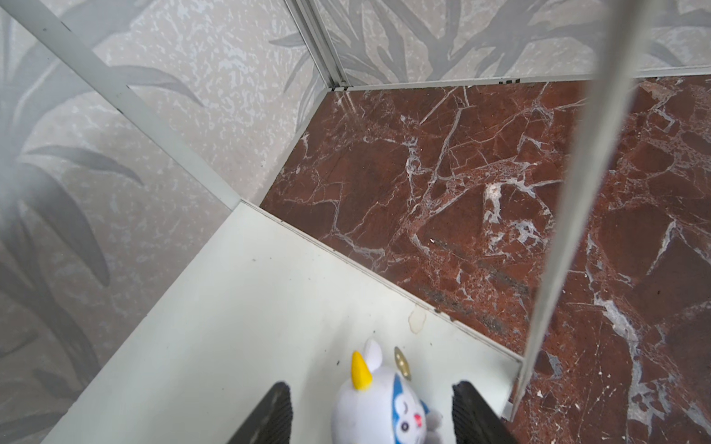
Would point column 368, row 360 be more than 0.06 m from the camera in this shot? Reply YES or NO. YES.
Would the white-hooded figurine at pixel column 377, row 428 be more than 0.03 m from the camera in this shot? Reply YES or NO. YES.
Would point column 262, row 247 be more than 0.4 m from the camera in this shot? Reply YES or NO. NO.
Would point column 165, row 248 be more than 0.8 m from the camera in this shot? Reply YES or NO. NO.
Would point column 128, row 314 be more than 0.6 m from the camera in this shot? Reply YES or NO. NO.
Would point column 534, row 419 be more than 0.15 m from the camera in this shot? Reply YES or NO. YES.
